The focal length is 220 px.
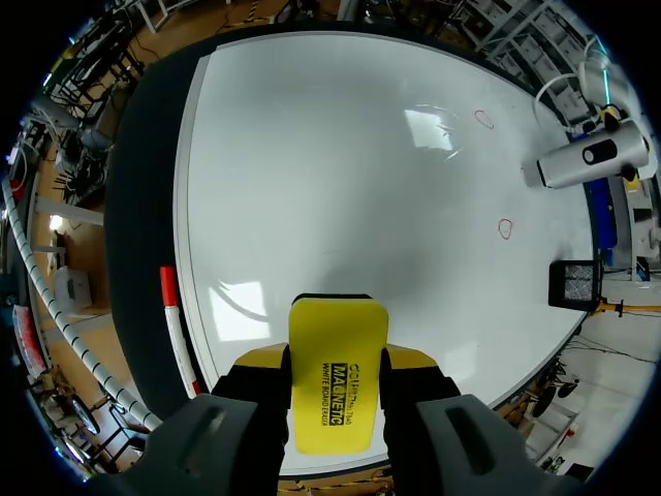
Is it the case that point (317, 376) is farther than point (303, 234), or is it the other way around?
point (303, 234)

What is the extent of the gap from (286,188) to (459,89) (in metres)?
0.29

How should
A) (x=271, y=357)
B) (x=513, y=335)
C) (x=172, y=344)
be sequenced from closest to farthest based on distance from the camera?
(x=271, y=357) < (x=172, y=344) < (x=513, y=335)

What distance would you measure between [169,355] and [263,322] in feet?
0.39

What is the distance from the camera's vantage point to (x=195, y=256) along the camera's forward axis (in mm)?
163

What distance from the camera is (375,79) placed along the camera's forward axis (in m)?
0.19

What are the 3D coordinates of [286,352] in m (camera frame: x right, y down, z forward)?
(-0.024, 0.048, 0.096)

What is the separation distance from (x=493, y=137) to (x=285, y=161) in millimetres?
281

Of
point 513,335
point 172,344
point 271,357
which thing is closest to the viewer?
point 271,357

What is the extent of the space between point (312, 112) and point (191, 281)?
0.20 meters

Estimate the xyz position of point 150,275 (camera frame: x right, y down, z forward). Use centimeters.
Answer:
(-18.4, 2.2, 15.6)

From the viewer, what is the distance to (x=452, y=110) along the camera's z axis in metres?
0.21

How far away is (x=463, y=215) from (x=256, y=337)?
0.23 m

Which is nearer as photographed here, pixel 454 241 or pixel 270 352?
pixel 270 352

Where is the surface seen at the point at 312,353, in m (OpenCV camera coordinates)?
(-0.011, 0.048, 0.096)

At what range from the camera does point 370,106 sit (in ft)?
0.63

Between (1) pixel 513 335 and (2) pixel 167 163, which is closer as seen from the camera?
(2) pixel 167 163

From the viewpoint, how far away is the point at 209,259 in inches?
6.50

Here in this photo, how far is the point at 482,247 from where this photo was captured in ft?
0.66

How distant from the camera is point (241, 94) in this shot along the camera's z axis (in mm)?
173

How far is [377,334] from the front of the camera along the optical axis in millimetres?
98

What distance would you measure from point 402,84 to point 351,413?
32.0 cm

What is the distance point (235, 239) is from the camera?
16.9cm
